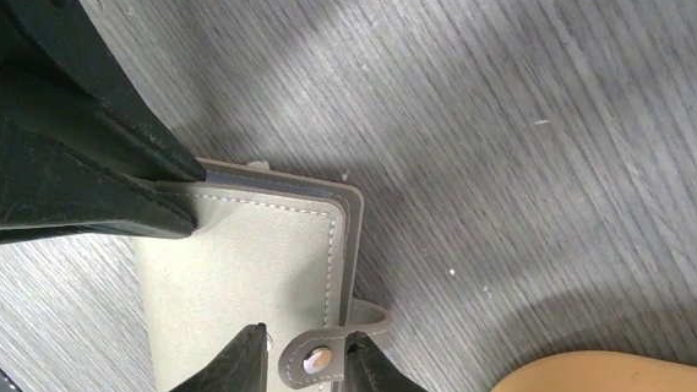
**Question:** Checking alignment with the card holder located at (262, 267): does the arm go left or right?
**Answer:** left

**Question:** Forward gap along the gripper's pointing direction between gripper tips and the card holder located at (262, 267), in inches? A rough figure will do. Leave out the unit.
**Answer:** 1

